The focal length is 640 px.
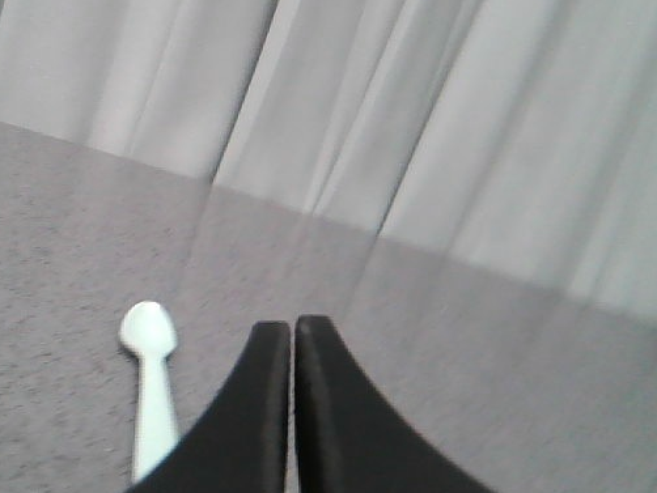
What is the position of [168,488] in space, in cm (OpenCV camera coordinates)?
(-1.7, 2.5, 6.9)

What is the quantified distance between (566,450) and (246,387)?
44.7 cm

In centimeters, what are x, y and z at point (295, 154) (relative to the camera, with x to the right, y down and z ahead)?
(-4.0, -11.2, 78.7)

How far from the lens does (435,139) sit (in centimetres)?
80.7

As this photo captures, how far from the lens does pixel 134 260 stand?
19.35 inches

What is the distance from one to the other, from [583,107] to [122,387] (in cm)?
71.8

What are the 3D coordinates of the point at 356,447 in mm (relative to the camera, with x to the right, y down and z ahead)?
(3, 23, 79)

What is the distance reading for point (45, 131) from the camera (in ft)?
2.311

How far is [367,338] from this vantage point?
52.7 cm

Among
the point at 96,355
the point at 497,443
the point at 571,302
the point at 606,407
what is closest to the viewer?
the point at 96,355

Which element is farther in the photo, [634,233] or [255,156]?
[634,233]

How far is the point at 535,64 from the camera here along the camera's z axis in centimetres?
82.9

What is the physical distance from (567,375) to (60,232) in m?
0.459

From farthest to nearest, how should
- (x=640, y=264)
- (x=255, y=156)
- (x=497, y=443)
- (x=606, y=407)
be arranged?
(x=640, y=264) > (x=255, y=156) > (x=606, y=407) > (x=497, y=443)

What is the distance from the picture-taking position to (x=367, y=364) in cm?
48.5

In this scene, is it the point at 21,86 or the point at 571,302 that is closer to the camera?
the point at 21,86

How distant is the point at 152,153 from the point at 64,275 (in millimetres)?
335

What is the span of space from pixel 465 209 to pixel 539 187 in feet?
0.349

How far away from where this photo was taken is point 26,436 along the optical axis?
288 mm

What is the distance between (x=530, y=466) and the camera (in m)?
0.443

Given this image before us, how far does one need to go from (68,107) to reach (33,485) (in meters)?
0.536

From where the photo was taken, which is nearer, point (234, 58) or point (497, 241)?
point (234, 58)

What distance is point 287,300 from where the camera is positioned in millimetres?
534
